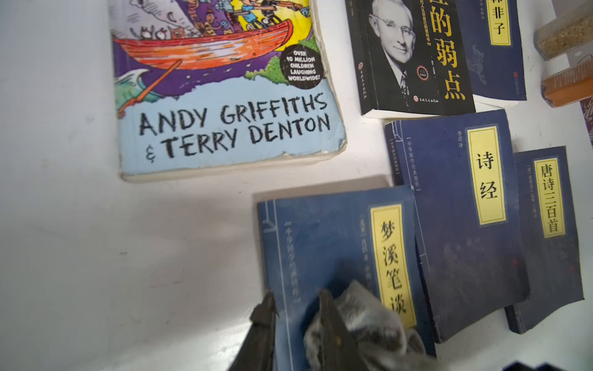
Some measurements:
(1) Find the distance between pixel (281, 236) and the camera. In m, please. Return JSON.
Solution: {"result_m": 0.139}
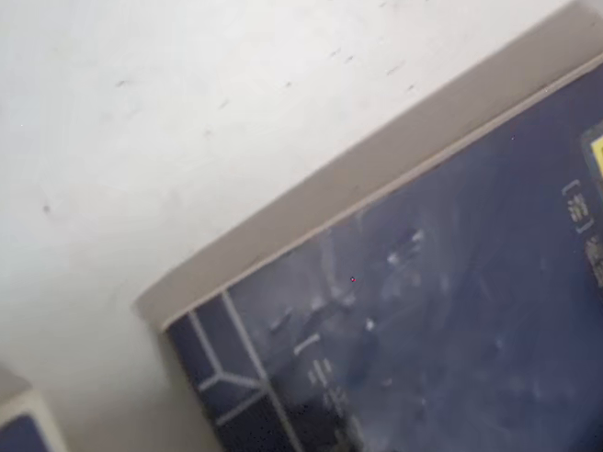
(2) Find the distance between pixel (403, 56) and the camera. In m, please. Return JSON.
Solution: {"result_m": 0.127}
